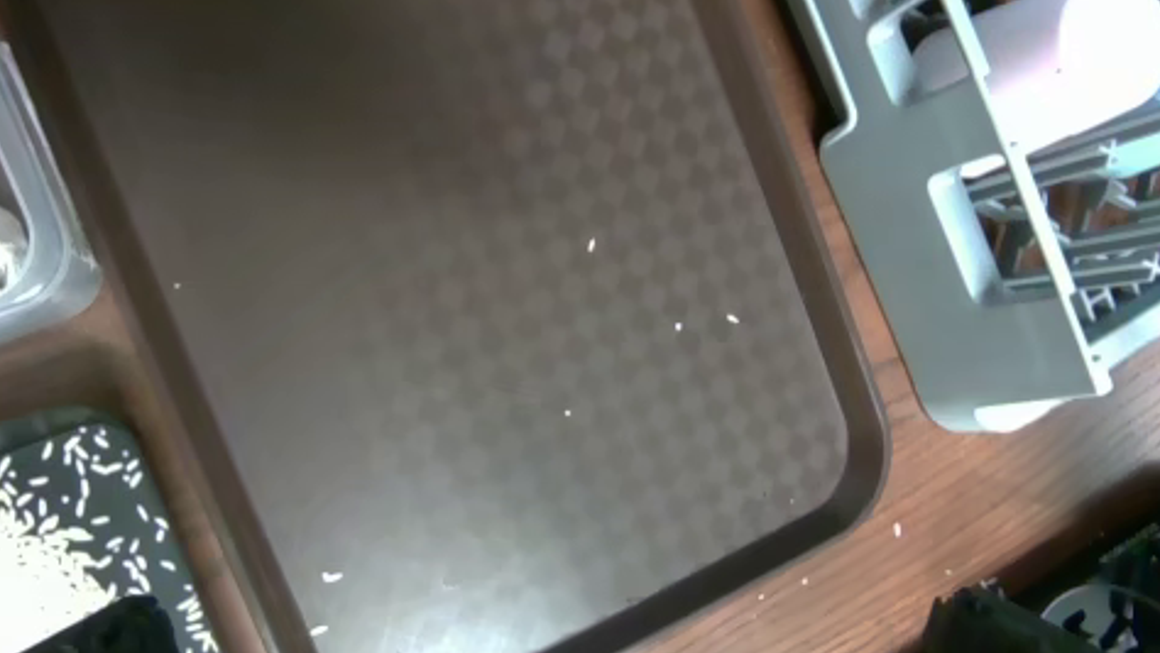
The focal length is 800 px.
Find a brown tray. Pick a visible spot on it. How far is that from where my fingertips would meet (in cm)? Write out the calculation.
Where the fingertips would meet: at (539, 634), depth: about 9.5 cm
Brown tray: at (412, 128), depth: about 34.7 cm
Forward = object depth - fingertip depth = 34.7 - 9.5 = 25.2 cm
Right of the fingertips: about -5.8 cm
Down from the fingertips: about -13.2 cm
Straight-line distance = sqrt(forward^2 + right^2 + down^2) = sqrt(25.2^2 + (-5.8)^2 + (-13.2)^2) = 29.0 cm
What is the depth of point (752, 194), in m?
0.390
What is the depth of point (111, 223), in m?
0.313
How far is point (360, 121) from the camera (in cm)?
34.1
